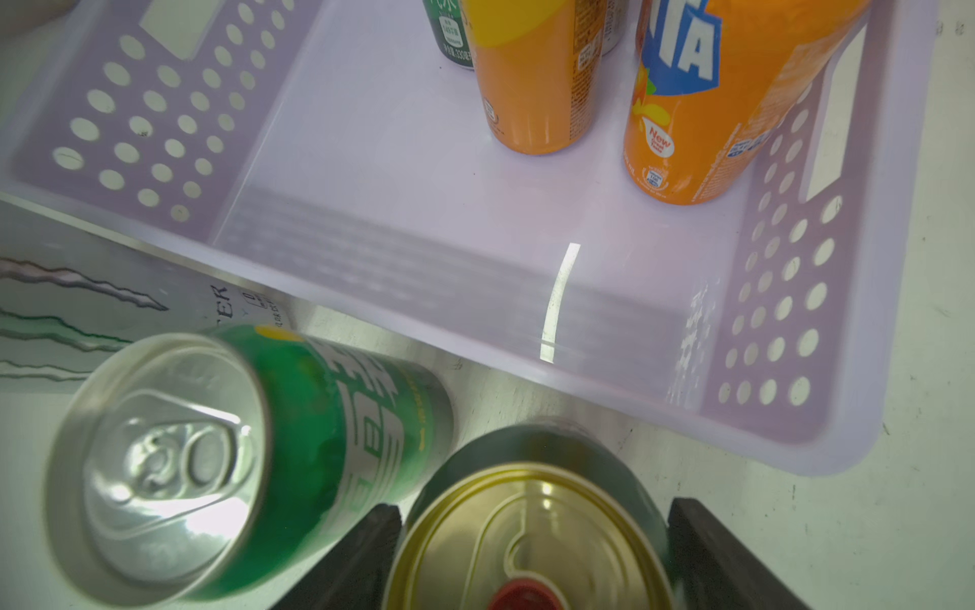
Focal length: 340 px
Operator: Suppose the frame gets spun around a half turn. Would the green can at (222, 454) then be to the right or left of the green-and-gold can at (526, 527)?
Robot: Right.
Operator: If the arm jogs its gripper a bit to the left in the camera image, does that move it away from or toward the green can at (222, 454)?
Robot: Toward.
